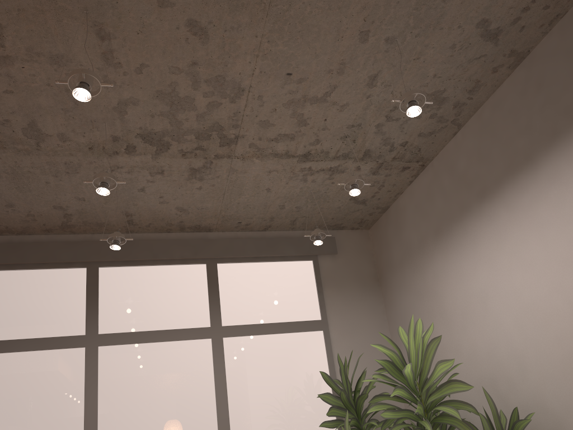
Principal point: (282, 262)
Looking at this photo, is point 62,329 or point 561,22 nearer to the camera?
point 561,22

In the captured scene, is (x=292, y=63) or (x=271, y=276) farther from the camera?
(x=271, y=276)

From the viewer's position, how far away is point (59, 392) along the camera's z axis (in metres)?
3.85

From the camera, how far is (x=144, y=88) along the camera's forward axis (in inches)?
107

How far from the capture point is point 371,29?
2.53 meters

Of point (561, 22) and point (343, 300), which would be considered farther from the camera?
point (343, 300)

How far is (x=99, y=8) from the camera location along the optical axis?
87.4 inches

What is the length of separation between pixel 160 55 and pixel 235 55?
38 centimetres

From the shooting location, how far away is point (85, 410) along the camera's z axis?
3836 mm

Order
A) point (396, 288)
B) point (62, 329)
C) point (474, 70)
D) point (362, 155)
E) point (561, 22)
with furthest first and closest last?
point (396, 288) > point (62, 329) > point (362, 155) > point (474, 70) > point (561, 22)

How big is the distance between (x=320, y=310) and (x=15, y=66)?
10.0 ft

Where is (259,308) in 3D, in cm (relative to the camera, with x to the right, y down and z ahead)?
(-21, 41, 446)

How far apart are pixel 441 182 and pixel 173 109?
2049 mm

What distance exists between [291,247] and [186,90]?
2.17m

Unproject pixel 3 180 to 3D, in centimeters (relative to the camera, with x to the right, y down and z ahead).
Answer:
(-193, -57, 341)

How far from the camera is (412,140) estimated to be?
11.7 ft

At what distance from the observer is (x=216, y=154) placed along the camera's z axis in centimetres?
343

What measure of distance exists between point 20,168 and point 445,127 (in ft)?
9.57

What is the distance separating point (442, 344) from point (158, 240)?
256cm

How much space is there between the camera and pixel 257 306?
446 cm

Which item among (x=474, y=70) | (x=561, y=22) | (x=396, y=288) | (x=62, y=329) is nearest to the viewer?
(x=561, y=22)

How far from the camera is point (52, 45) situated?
7.80 feet

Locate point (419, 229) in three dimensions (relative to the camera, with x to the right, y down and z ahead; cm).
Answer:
(113, -27, 408)
